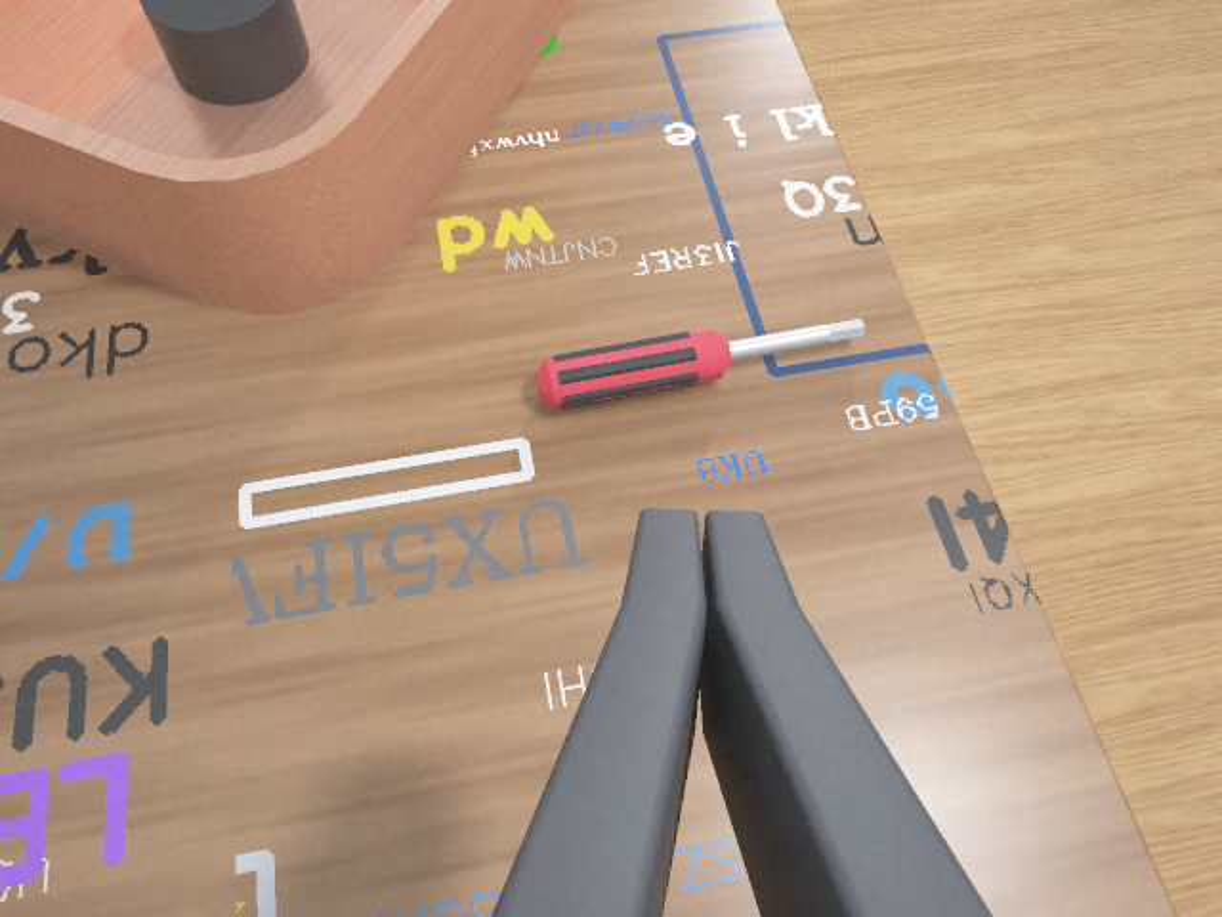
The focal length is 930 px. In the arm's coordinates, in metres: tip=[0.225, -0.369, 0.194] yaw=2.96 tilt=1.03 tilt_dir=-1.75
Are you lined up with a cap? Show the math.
Cap: at (230, 46)
Going straight down, the gripper lands at: (652, 742)
Offset right in the image ≈ -0.129 m
Offset up in the image ≈ 0.191 m
Image right, in the arm's axes = (cos(yaw), sin(yaw)) = (cos(2.96), sin(2.96)) = (-0.984, 0.181)
Image up, in the arm's axes = (-sin(yaw), cos(yaw)) = (-0.181, -0.984)
Move = offset right × image right + offset up × image up = -0.129 × (-0.984, 0.181) + 0.191 × (-0.181, -0.984) = (0.092, -0.211) m
New position = tip + move = (0.225, -0.369) + (0.092, -0.211) = (0.317, -0.580) m
Distance to move = √(0.092² + (-0.211)²) = 0.230 m
Lined up (within 0.02 m)? 0.230 ≥ 0.02, so no
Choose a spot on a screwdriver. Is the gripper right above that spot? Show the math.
Screwdriver: at (667, 362)
Going straight down, the gripper lands at: (652, 742)
Offset right in the image ≈ 0.002 m
Offset up in the image ≈ 0.092 m
Image right, in the arm's axes = (cos(yaw), sin(yaw)) = (cos(2.96), sin(2.96)) = (-0.984, 0.181)
Image up, in the arm's axes = (-sin(yaw), cos(yaw)) = (-0.181, -0.984)
Move = offset right × image right + offset up × image up = 0.002 × (-0.984, 0.181) + 0.092 × (-0.181, -0.984) = (-0.019, -0.090) m
New position = tip + move = (0.225, -0.369) + (-0.019, -0.090) = (0.206, -0.459) m
Distance to move = √((-0.019)² + (-0.090)²) = 0.092 m
Lined up (within 0.02 m)? 0.092 ≥ 0.02, so no
